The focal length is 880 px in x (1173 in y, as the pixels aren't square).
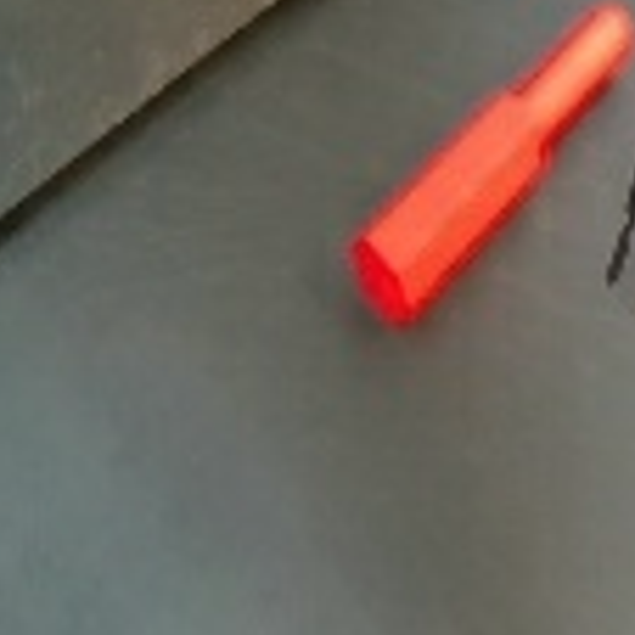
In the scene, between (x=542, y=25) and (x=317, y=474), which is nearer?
(x=317, y=474)

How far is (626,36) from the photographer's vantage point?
25.2cm

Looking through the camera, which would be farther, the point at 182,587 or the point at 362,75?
the point at 362,75

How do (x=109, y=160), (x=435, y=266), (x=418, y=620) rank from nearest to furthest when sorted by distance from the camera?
(x=418, y=620) → (x=435, y=266) → (x=109, y=160)

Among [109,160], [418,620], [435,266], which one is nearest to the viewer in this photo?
[418,620]

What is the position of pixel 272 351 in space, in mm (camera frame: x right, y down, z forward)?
(-11, 6, 233)

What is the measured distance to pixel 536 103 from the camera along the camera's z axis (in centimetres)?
24.0

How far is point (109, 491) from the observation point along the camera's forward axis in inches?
8.67

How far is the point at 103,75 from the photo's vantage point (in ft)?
0.83

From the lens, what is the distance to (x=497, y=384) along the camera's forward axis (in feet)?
0.74

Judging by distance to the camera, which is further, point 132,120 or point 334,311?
point 132,120

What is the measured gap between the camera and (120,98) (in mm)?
255

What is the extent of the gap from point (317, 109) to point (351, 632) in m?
0.12

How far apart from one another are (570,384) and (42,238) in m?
0.15

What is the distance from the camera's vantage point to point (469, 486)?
215mm

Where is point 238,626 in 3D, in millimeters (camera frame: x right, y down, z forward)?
(-17, 52, 205)

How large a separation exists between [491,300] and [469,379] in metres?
0.02

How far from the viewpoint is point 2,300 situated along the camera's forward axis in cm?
24.4

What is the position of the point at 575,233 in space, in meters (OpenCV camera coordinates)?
(0.073, -0.018, 0.242)

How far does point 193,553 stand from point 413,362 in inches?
2.55

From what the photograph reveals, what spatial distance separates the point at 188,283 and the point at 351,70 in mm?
73

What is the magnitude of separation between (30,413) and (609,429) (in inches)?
5.73

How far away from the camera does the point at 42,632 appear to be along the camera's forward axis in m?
0.21
